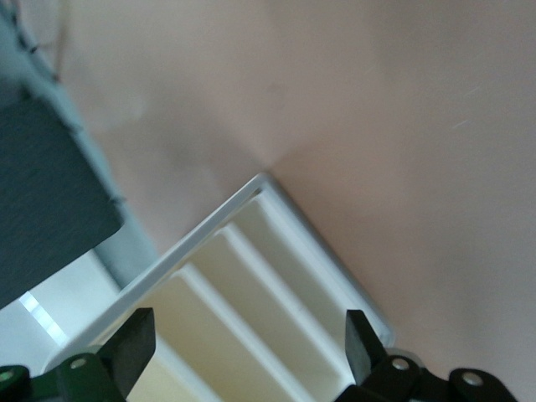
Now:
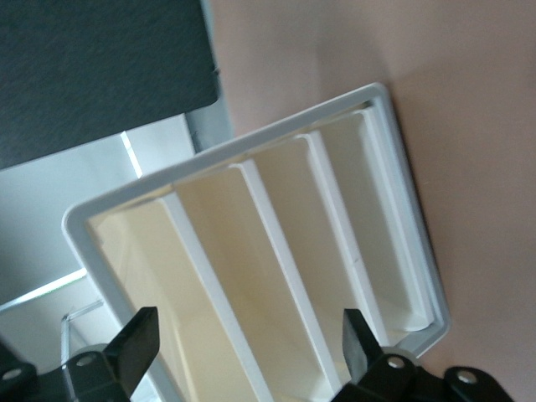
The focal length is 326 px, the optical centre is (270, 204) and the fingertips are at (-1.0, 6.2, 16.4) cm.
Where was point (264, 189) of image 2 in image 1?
[206, 282]
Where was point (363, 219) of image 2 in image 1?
[292, 274]
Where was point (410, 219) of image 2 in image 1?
[325, 258]
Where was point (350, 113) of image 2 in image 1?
[248, 201]
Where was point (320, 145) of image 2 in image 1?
[238, 231]
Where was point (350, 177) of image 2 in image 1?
[268, 246]
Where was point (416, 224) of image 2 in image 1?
[331, 259]
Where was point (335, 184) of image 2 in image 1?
[259, 256]
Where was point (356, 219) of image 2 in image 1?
[286, 276]
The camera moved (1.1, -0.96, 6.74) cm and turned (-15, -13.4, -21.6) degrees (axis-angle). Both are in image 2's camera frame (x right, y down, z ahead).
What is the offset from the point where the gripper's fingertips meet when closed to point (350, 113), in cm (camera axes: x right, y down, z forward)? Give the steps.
Same point in image 1: (248, 201)
Lens distortion: small
With the camera's turn undone = (248, 201) rotated by (15, 13.4, 21.6) degrees = (344, 121)
Parallax in y = 121 - 113 = 8 px, too small to triangulate
Depth ≈ 30.4 cm
Right of the camera = (x - centre x) · depth / focal length = (350 - 270) · 30.4 / 326 = 7.5 cm
Down from the camera = (y - centre y) · depth / focal length = (113 - 204) · 30.4 / 326 = -8.5 cm
From the fingertips = (right, down, depth) - fingertips = (7.5, -8.5, 30.4) - (-1.0, 6.2, 16.4) = (8.5, -14.7, 14.0) cm
Is that point where the fingertips would close? no
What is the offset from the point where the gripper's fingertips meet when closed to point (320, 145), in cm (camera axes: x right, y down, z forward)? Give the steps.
Same point in image 1: (238, 231)
Lens distortion: small
With the camera's turn undone = (238, 231) rotated by (15, 13.4, 21.6) degrees = (322, 147)
Parallax in x = 322 - 320 = 2 px, too small to triangulate
Depth ≈ 29.0 cm
Right of the camera = (x - centre x) · depth / focal length = (320 - 270) · 29.0 / 326 = 4.4 cm
Down from the camera = (y - centre y) · depth / focal length = (145 - 204) · 29.0 / 326 = -5.2 cm
From the fingertips = (right, down, depth) - fingertips = (4.4, -5.2, 29.0) - (-1.0, 6.2, 16.4) = (5.4, -11.4, 12.6) cm
Is that point where the fingertips would close? no
